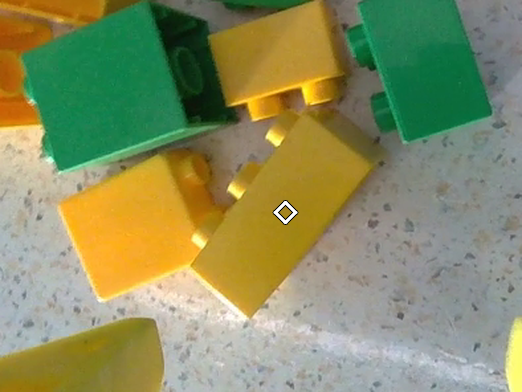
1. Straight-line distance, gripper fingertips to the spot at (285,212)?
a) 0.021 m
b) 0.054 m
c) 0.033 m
c) 0.033 m
